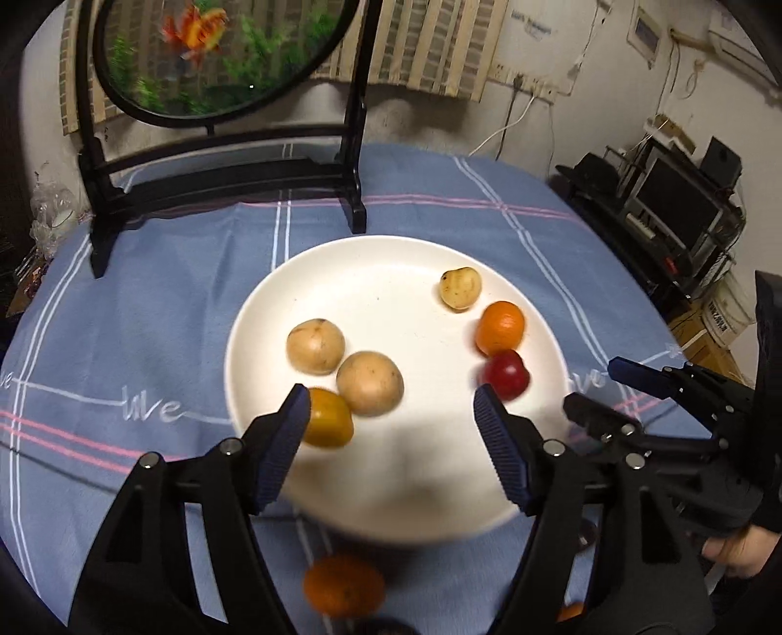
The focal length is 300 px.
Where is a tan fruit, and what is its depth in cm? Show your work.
Location: (370, 383)
Endpoints: (351, 355), (390, 412)
Span in the image = √((390 − 351)² + (412 − 355)²) = 69 px
Physical span ≈ 4.4 cm
Distance from the camera = focal length × physical span / span in the image = 300 × 4.4 / 69 = 19.1 cm
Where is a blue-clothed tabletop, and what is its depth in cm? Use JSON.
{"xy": [146, 293], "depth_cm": 21.9}
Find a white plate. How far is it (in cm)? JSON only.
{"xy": [391, 259], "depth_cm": 27.7}
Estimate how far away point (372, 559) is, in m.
0.132
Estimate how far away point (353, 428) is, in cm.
18.7
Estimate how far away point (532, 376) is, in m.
0.227
